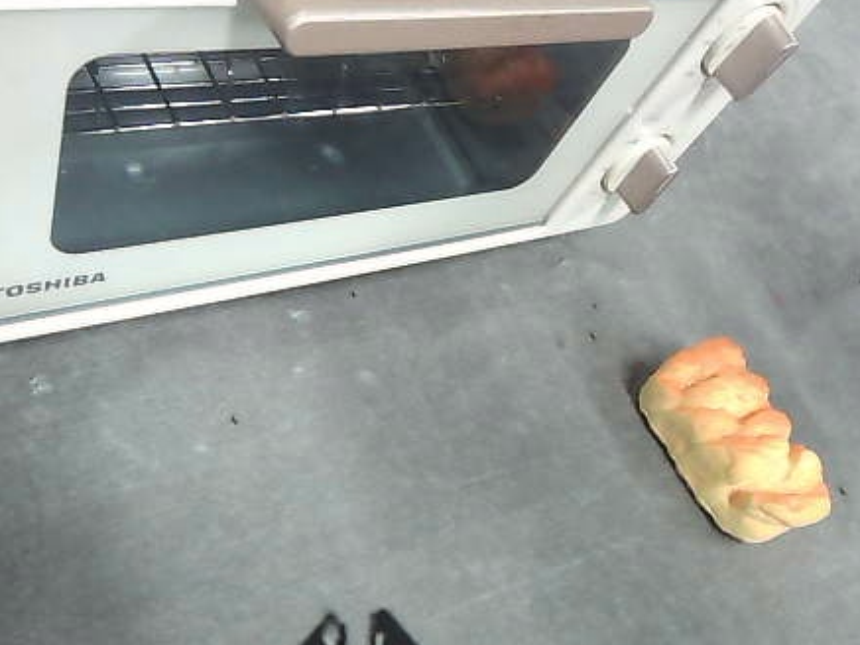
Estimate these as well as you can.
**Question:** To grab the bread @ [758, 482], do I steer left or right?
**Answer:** right

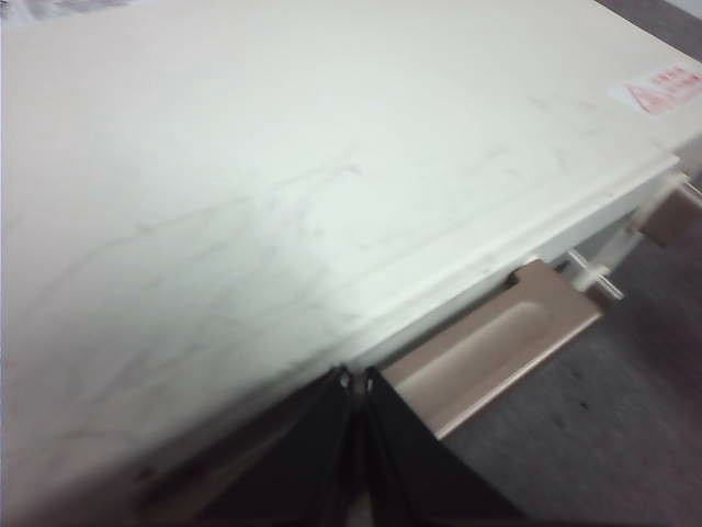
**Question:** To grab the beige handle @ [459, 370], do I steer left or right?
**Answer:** right

